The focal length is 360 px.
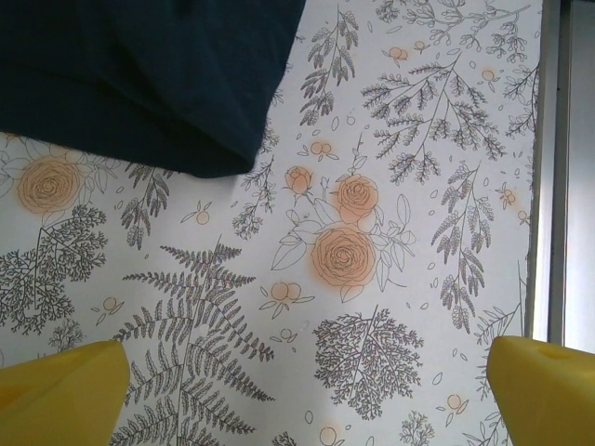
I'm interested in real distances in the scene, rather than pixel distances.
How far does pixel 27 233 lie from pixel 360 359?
0.706ft

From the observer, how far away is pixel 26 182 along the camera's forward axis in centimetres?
23.2

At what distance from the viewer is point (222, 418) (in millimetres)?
193

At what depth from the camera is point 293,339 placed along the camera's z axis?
206mm

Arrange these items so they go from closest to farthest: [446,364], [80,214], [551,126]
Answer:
[446,364]
[80,214]
[551,126]

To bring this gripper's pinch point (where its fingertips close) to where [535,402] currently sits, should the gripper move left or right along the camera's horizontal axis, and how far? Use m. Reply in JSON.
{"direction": "right", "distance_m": 0.048}

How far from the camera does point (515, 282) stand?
218 millimetres

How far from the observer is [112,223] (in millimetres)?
225

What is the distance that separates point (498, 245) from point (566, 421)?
175 mm

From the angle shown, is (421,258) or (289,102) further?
(289,102)

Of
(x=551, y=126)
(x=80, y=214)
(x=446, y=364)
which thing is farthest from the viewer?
(x=551, y=126)

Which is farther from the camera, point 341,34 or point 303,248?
point 341,34

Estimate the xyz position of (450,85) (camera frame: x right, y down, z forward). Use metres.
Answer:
(0.108, -0.099, 0.259)

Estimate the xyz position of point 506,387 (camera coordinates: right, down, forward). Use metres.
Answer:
(0.050, 0.040, 0.086)

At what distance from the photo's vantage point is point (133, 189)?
0.760 feet

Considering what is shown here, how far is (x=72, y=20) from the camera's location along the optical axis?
258mm

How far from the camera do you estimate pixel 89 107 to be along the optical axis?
24.2 centimetres

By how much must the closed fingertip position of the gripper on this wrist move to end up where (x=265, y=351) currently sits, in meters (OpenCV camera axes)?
(-0.022, 0.038, 0.110)

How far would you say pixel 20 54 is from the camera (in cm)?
25.1

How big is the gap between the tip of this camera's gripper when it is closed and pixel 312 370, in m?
0.118

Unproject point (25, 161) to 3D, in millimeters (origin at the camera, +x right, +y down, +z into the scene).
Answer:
(-182, -41, 236)

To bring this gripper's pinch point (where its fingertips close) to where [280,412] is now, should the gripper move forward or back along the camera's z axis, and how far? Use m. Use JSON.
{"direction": "forward", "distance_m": 0.101}

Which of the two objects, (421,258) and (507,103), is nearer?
(421,258)

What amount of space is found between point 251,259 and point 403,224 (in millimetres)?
97

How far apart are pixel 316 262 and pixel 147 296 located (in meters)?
0.102

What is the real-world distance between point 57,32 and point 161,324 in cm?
22.2

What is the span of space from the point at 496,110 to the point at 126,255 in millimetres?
266
